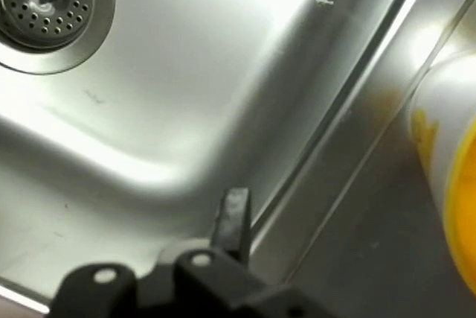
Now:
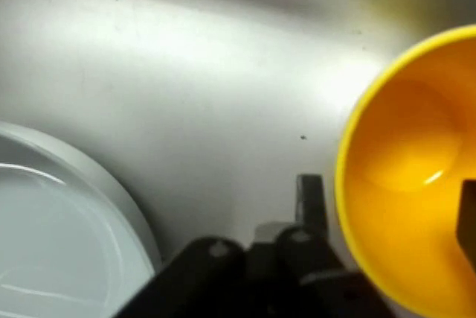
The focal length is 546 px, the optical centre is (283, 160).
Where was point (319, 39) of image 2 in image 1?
out of view
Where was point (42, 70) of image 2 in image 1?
out of view
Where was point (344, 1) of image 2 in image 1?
out of view
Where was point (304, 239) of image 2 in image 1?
on the gripper
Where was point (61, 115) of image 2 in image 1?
out of view
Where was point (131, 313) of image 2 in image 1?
on the gripper
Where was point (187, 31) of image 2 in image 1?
out of view
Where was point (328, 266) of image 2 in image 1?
on the gripper
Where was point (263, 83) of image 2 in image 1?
out of view
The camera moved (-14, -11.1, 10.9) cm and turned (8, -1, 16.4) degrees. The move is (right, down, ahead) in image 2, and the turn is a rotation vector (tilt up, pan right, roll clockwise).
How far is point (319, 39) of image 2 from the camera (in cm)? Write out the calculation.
Same point in image 1: out of view, so can't triangulate
Depth ≈ 26.6 cm
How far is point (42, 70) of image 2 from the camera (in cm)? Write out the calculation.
Same point in image 1: out of view, so can't triangulate
Depth ≈ 26.4 cm
